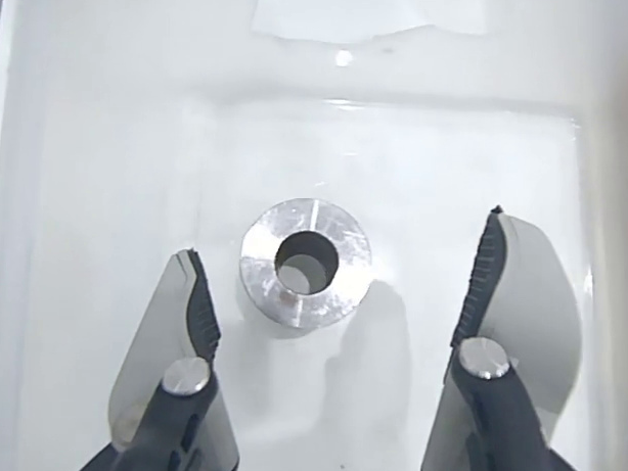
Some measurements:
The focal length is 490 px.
Let's figure out how wide the metal bushing located at (304,265) is. In cm, please. Reply in plain English.
Somewhere near 3.7 cm.
